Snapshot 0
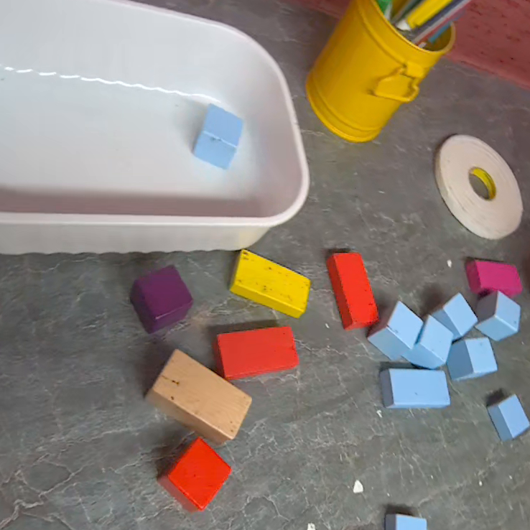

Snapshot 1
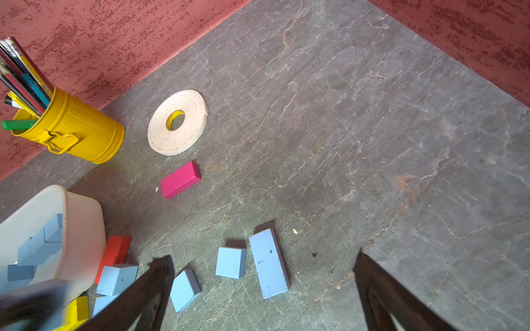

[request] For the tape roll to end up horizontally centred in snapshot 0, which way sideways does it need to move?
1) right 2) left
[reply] 2) left
